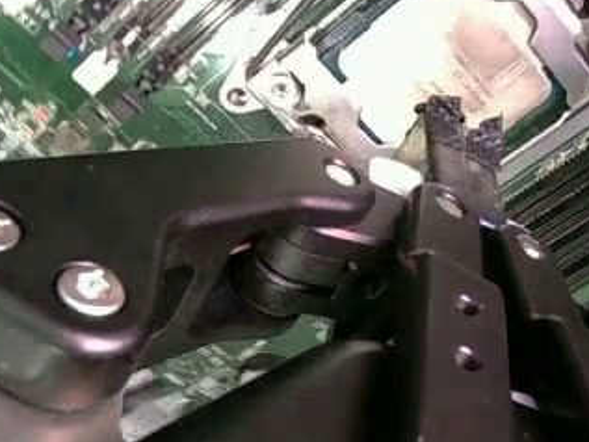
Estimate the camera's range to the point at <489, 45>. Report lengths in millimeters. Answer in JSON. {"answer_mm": 174}
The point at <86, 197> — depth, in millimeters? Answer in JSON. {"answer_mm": 85}
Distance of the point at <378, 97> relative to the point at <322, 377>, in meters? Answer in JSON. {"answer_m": 0.117}
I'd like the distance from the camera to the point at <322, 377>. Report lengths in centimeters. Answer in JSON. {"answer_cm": 8.0}
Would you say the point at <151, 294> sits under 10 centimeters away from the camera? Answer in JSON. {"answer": true}
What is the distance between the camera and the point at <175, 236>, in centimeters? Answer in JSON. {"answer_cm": 8.8}
